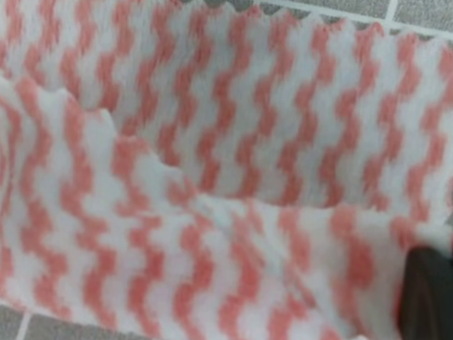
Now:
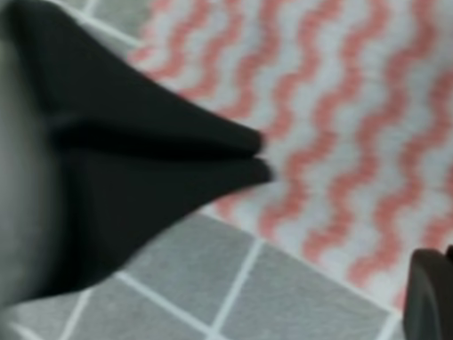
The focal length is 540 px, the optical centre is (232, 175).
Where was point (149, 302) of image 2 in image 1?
out of view
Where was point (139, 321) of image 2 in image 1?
out of view
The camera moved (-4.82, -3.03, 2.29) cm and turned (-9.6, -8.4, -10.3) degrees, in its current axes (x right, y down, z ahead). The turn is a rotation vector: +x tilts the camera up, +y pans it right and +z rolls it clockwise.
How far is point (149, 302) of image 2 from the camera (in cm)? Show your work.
In image 1: out of view, so can't triangulate
Estimated depth: about 19.1 cm
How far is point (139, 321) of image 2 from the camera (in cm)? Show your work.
In image 1: out of view, so can't triangulate
Estimated depth: about 19.1 cm
